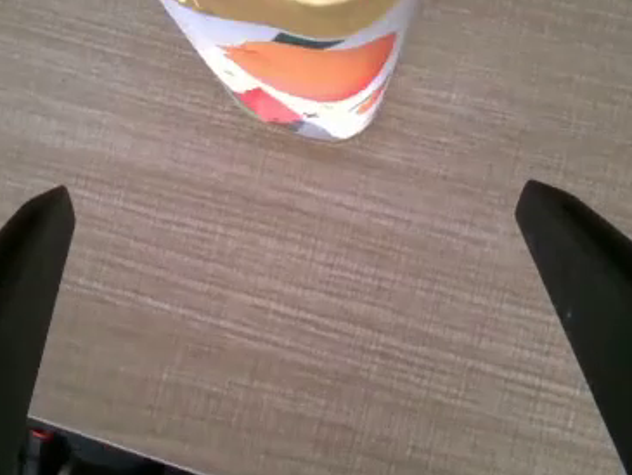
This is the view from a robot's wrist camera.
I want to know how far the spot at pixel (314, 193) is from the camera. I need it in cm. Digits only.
22.8
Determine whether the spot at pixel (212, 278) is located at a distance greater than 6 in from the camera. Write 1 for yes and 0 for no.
1
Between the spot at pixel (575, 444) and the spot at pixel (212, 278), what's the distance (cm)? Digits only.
15.5
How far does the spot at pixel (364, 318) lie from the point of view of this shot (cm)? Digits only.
22.8
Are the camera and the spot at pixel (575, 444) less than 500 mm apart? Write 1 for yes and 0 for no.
1
